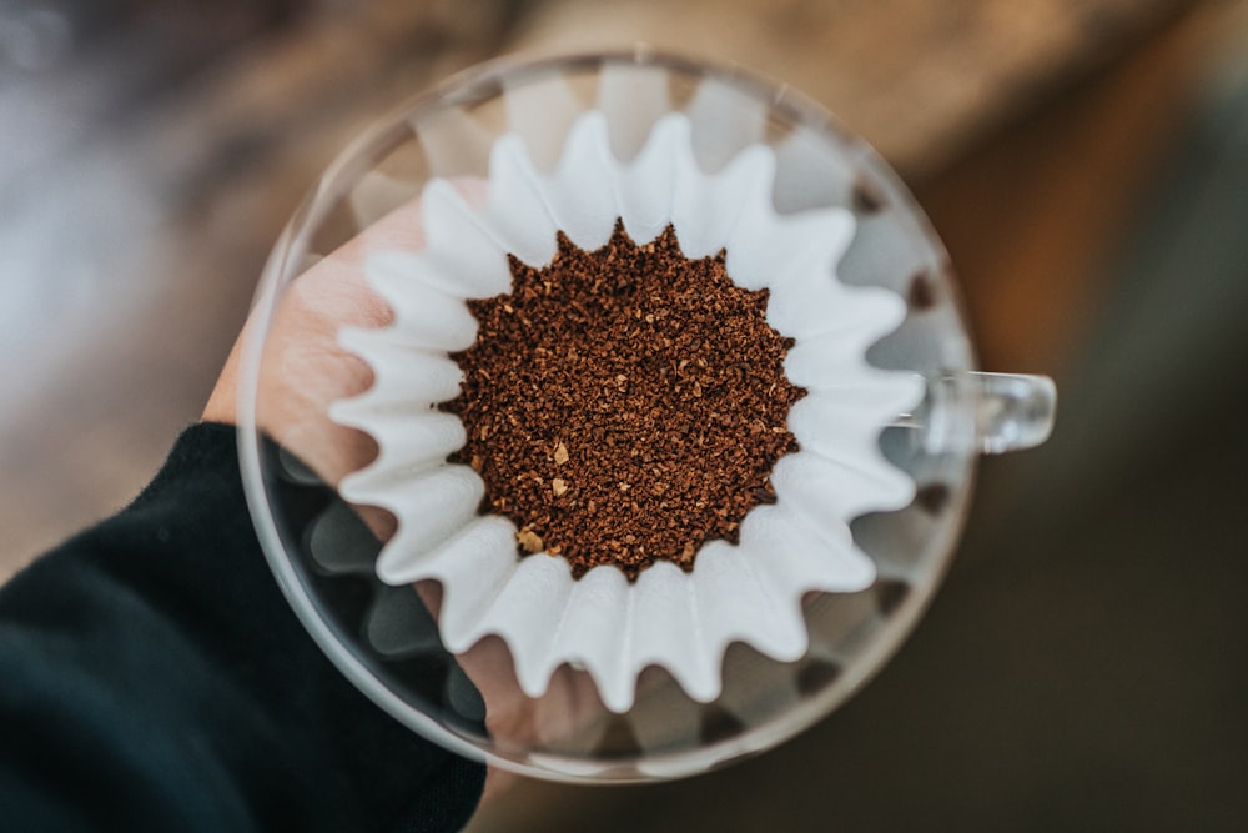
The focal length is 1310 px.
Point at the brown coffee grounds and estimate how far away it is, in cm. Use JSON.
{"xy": [623, 404], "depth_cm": 22.1}
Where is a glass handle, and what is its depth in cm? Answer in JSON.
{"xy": [984, 412], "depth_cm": 21.5}
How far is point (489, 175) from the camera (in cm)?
21.3
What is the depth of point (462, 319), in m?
0.220
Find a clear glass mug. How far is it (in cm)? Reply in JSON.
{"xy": [914, 437], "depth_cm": 21.0}
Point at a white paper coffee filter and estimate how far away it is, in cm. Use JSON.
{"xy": [660, 591], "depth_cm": 21.4}
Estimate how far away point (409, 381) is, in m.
0.212
